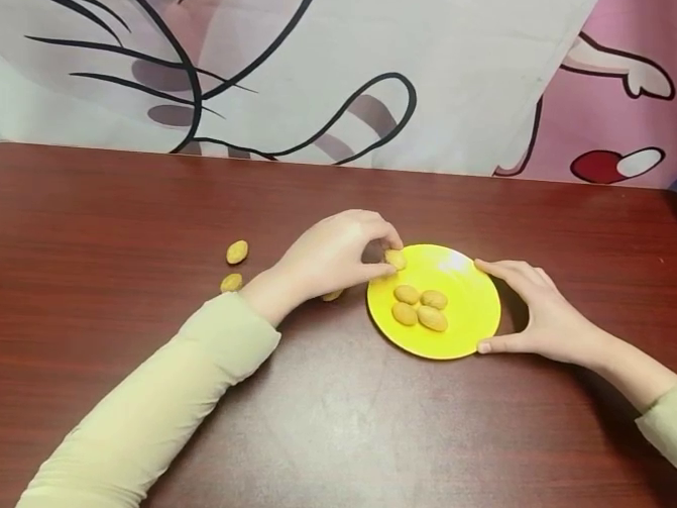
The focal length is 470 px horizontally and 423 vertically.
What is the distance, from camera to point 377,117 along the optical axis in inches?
22.06

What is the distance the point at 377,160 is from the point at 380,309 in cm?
24.0

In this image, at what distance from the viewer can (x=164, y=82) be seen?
1.710 feet

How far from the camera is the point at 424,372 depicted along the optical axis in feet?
1.64

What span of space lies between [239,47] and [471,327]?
413mm

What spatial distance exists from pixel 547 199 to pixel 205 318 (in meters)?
0.51

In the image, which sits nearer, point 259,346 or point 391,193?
point 259,346

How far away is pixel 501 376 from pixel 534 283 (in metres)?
0.12

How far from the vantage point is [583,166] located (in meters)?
0.64

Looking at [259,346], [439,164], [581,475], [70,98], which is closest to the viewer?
[259,346]

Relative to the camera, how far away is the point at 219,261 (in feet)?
1.81

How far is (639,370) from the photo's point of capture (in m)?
0.42

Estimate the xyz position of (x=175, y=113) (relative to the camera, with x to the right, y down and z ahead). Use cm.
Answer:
(-20.1, -19.2, 56.6)

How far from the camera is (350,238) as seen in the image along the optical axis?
0.45 metres

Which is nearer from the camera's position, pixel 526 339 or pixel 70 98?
pixel 526 339

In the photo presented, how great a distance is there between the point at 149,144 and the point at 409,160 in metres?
0.35

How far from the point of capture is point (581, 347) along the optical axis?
45.7 cm

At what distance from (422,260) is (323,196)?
172 millimetres

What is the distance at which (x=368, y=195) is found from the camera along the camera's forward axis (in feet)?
2.11

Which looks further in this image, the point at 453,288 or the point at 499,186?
the point at 499,186

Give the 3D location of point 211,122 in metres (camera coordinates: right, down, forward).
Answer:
(-0.159, -0.182, 0.579)

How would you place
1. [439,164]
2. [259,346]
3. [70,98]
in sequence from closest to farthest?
[259,346]
[70,98]
[439,164]

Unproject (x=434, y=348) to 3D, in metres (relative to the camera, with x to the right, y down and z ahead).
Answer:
(0.103, 0.111, 0.510)
